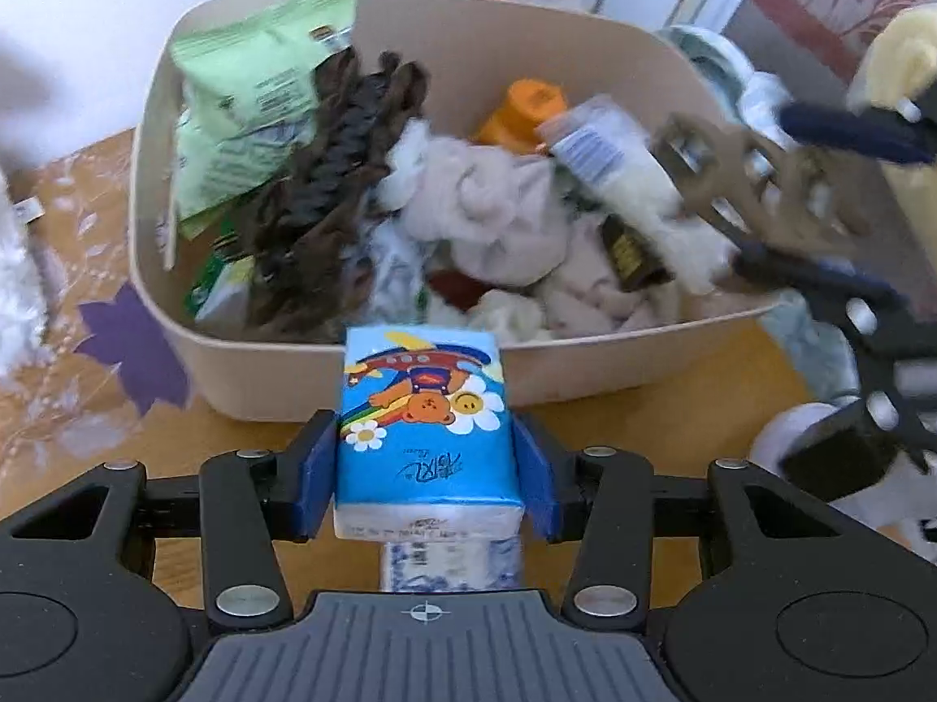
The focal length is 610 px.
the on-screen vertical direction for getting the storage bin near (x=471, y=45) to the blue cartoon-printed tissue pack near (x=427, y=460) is down
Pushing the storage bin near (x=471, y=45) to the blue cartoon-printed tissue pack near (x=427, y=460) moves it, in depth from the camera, closer
